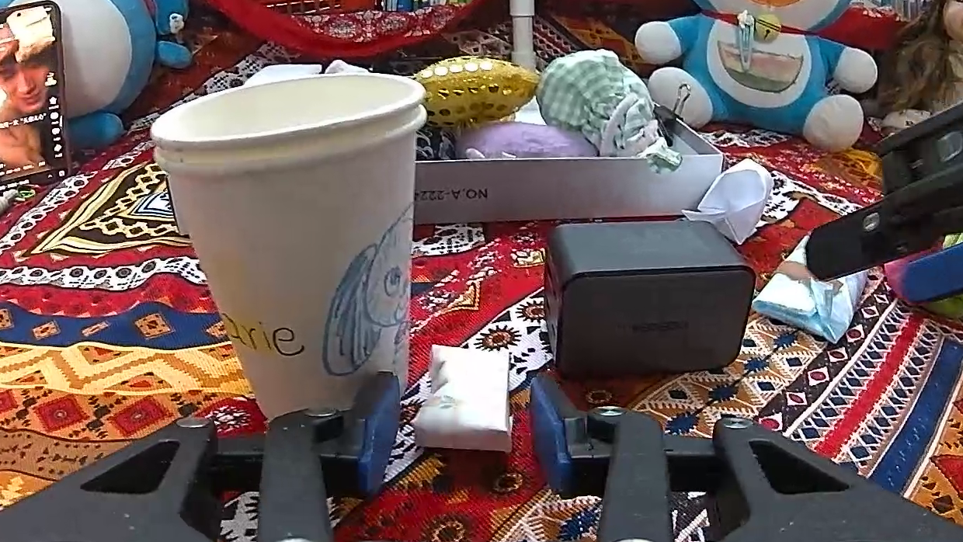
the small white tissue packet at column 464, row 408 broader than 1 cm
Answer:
Yes
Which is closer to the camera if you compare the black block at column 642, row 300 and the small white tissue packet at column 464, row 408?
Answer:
The small white tissue packet
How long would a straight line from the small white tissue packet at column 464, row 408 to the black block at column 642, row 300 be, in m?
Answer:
~0.067 m
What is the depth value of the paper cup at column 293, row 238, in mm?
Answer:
~133 mm
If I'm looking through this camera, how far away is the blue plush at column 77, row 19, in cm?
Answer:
~39.8 cm
